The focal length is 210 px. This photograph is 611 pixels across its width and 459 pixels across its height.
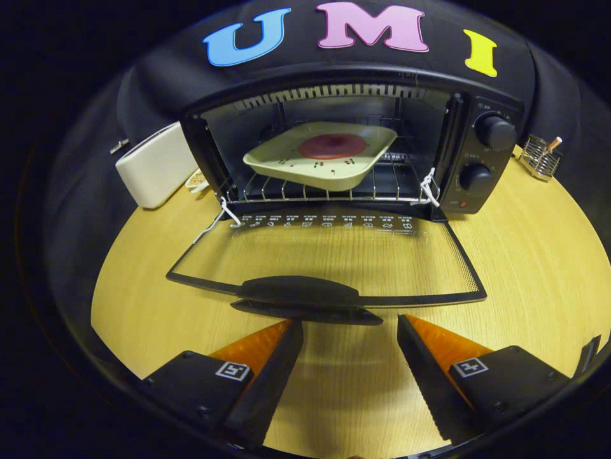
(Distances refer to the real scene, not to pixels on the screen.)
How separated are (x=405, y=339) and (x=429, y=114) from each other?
0.777 feet

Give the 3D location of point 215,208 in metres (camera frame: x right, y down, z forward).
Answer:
(-0.154, -0.042, 0.330)

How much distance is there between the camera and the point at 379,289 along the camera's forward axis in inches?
7.48

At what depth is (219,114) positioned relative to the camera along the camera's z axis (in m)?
0.165

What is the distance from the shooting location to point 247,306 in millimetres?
193

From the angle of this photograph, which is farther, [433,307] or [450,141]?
[433,307]

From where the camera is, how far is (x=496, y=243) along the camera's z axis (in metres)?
0.187

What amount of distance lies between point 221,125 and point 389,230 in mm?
240

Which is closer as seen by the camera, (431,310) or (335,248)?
(431,310)

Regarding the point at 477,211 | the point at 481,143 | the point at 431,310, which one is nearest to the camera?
the point at 481,143

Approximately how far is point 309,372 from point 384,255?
0.162 metres

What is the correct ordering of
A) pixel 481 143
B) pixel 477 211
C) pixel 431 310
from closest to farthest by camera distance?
pixel 481 143
pixel 431 310
pixel 477 211

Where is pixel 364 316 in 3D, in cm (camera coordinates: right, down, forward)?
(5.0, 9.1, 16.8)

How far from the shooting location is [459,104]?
0.336 ft

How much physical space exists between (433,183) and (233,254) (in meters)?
0.249

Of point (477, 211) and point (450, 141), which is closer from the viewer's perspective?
point (450, 141)

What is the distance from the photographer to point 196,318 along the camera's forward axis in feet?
0.669

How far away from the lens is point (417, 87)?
10.4 centimetres

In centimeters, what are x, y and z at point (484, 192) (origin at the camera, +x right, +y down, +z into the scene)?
(18.6, -4.9, 15.9)

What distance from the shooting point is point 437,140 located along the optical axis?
0.149 metres

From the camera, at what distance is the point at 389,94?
0.403 ft

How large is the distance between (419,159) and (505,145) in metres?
0.110

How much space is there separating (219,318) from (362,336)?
15.3cm
